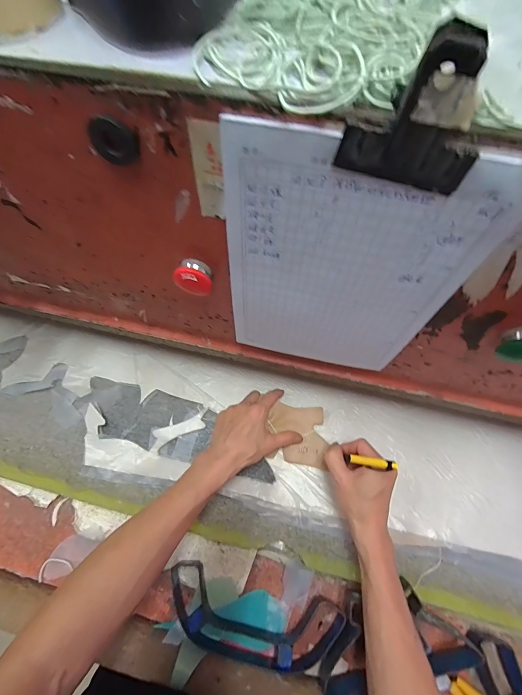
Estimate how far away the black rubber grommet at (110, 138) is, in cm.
21.2
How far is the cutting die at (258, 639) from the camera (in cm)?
41.3
